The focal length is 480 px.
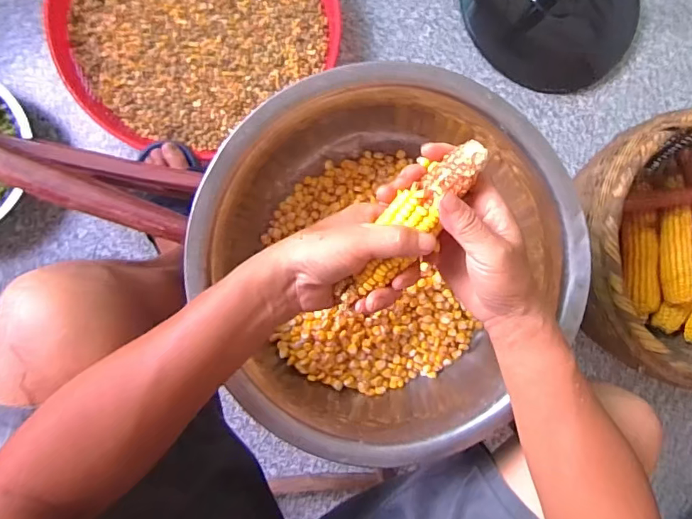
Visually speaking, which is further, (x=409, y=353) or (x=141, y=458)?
(x=409, y=353)

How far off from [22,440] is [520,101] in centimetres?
90.0

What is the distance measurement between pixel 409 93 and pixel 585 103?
67.4cm

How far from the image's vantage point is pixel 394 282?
378 mm

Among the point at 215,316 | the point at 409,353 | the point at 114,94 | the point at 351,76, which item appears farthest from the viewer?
the point at 114,94

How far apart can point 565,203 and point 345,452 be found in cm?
29.4

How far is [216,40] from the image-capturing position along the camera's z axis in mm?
872

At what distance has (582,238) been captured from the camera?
42.1cm

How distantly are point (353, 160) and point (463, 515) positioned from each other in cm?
37.7

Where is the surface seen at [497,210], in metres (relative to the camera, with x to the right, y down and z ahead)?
(0.118, -0.038, 0.362)

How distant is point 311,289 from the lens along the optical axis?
374mm

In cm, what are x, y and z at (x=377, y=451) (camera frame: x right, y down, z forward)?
(2.9, 16.8, 42.0)

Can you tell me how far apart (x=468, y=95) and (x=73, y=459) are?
395 millimetres

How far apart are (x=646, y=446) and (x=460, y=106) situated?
351 mm

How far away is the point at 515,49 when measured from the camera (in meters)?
1.005

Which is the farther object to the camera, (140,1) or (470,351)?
(140,1)

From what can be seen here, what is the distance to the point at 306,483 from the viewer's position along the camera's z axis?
32.06 inches

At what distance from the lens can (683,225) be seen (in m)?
0.736

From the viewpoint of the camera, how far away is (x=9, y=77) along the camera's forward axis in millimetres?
886

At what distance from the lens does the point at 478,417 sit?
0.427 metres

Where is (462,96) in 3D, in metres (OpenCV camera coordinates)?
(0.103, -0.142, 0.410)

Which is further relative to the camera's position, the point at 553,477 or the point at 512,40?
the point at 512,40

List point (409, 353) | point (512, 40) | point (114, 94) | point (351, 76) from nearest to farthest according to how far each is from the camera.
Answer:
1. point (351, 76)
2. point (409, 353)
3. point (114, 94)
4. point (512, 40)
